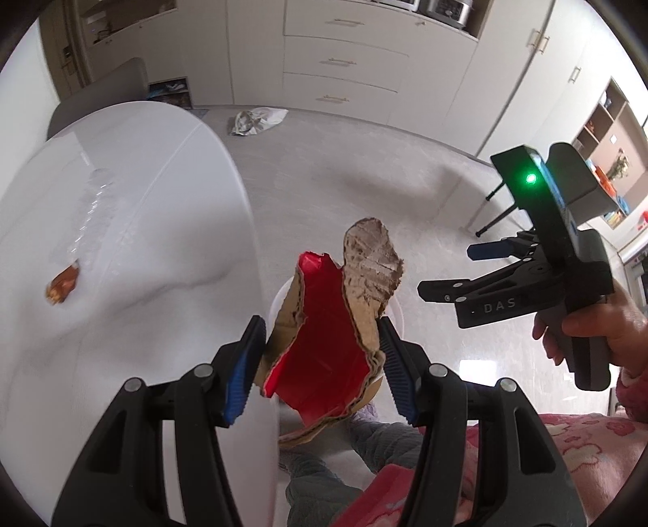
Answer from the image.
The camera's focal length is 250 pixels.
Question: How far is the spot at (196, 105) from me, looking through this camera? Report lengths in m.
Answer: About 1.59 m.

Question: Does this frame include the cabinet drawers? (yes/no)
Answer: yes

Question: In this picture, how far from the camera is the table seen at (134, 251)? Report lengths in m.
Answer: Looks like 0.23 m.

